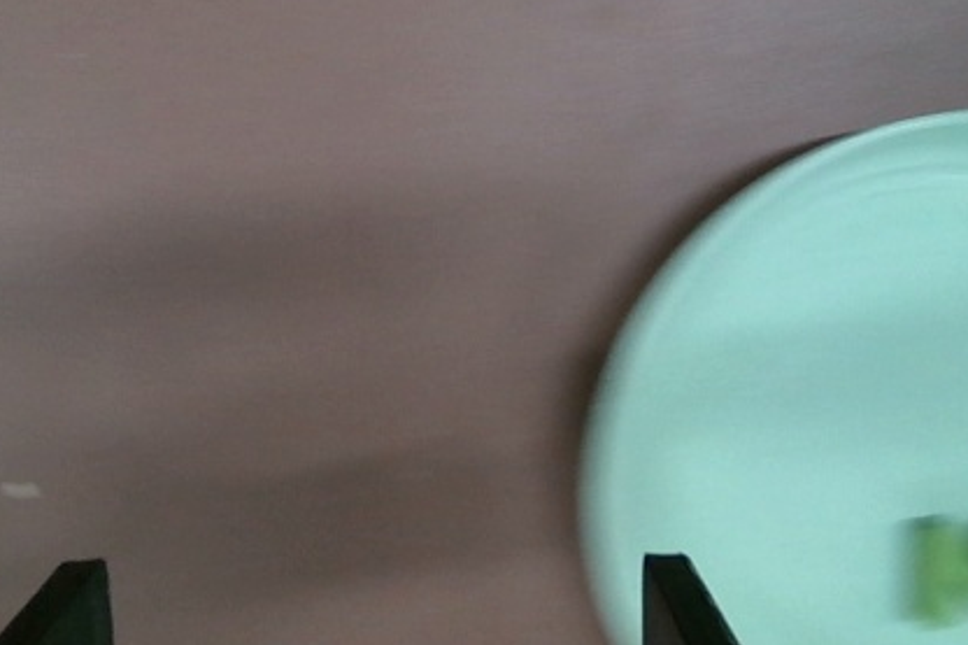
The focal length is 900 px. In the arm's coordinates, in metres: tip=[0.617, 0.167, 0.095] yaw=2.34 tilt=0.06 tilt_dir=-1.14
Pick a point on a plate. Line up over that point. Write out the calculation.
Plate: pixel (806, 378)
Going straight down, the gripper lands at: (416, 416)
Error right in the picture ≈ 0.110 m
Error up in the picture ≈ 0.012 m
Picture right, in the arm's axes = (cos(yaw), sin(yaw)) = (cos(2.34), sin(2.34)) = (-0.696, 0.718)
Picture up, in the arm's axes = (-sin(yaw), cos(yaw)) = (-0.718, -0.696)
Move = error right × picture right + error up × picture up = 0.110 × (-0.696, 0.718) + 0.012 × (-0.718, -0.696) = (-0.085, 0.071) m
Target = tip + move = (0.617, 0.167) + (-0.085, 0.071) = (0.532, 0.238) m
Distance to move = √((-0.085)² + 0.071²) = 0.111 m
Already lined up (within 0.02 m)? 0.111 ≥ 0.02, so no
